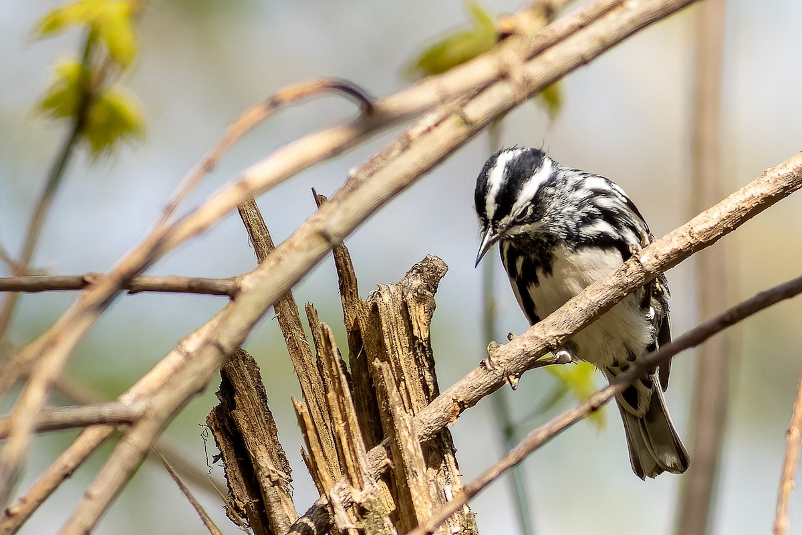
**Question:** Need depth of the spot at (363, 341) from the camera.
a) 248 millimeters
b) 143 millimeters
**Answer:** a)

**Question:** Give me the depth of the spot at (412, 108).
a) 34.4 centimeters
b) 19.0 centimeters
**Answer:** b)

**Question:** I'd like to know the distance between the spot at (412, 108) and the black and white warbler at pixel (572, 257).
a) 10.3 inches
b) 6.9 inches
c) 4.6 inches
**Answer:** b)

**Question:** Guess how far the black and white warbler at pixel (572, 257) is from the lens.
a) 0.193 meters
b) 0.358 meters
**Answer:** b)

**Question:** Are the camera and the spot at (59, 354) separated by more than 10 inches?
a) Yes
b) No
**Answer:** b)

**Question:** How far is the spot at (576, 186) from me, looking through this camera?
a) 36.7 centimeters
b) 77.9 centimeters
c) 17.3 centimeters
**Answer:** a)

